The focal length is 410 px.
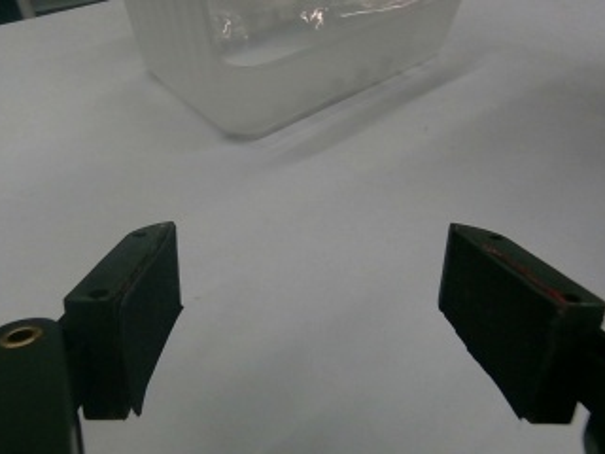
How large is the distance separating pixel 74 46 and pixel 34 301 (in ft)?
0.81

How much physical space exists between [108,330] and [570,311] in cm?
7.5

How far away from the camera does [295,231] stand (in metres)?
0.21

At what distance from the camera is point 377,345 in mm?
172

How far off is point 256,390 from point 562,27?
1.456 ft

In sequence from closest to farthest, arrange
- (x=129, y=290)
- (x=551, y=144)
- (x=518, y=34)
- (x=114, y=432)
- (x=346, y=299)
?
(x=129, y=290)
(x=114, y=432)
(x=346, y=299)
(x=551, y=144)
(x=518, y=34)

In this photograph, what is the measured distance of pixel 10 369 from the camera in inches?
2.14

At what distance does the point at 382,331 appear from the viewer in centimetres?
17.6

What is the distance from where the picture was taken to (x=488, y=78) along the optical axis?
33.0cm

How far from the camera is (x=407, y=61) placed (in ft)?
1.04

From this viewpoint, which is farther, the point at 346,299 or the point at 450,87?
the point at 450,87

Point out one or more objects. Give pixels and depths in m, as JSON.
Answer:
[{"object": "box", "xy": [286, 65], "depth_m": 0.227}]

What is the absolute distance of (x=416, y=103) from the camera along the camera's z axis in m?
0.30

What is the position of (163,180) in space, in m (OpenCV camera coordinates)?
(-0.078, -0.026, 0.226)

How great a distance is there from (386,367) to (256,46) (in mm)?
277

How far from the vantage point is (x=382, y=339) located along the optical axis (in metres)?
0.17

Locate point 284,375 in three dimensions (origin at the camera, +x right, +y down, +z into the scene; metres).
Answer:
(-0.007, 0.058, 0.159)

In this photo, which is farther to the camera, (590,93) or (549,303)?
(590,93)
